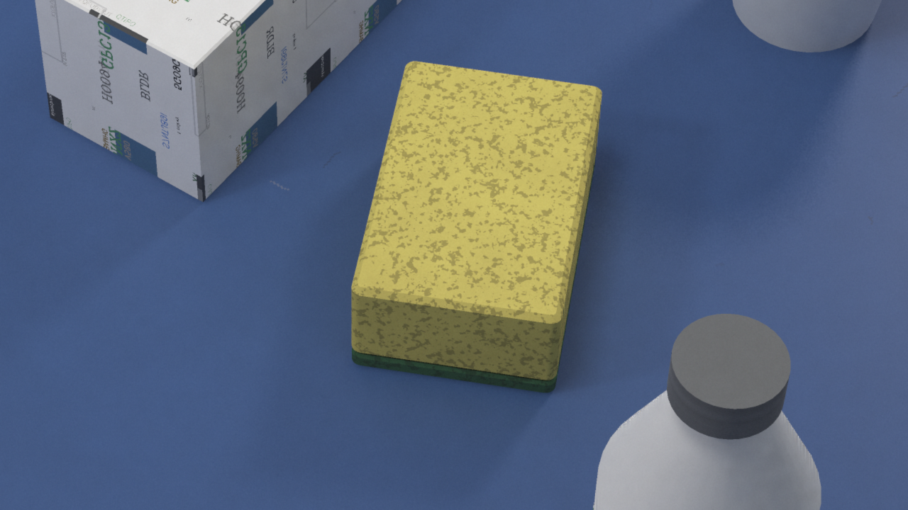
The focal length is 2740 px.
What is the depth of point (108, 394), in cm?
89.9
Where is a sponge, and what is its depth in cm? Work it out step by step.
Pixel: (476, 227)
Endpoints: (371, 207), (580, 244)
Size in the image = √((580 - 371)² + (244 - 207)²) = 212 px
Actual size ≈ 7.0 cm
Depth = focal length × actual size / size in the image = 2740 × 7.0 / 212 = 90.5 cm
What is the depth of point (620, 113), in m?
0.98
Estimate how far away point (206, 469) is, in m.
0.88
